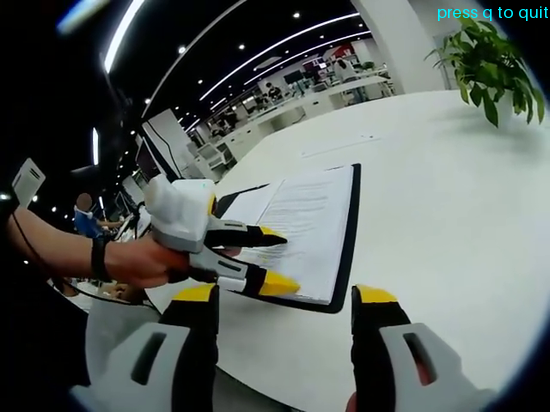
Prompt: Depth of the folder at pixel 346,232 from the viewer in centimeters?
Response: 25.7

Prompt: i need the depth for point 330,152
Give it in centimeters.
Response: 50.0

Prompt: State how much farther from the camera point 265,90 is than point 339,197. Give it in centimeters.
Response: 465.1

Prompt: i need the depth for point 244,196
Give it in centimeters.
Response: 54.1

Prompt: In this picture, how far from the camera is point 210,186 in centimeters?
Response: 19.0

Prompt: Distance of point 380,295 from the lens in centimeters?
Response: 7.7

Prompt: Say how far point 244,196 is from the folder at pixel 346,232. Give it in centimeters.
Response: 35.9

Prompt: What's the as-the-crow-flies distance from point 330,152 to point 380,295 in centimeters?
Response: 48.2

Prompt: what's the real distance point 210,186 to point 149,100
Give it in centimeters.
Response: 441.6

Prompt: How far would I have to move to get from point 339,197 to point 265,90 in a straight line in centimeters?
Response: 607.9

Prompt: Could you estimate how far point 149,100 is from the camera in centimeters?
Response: 264.2

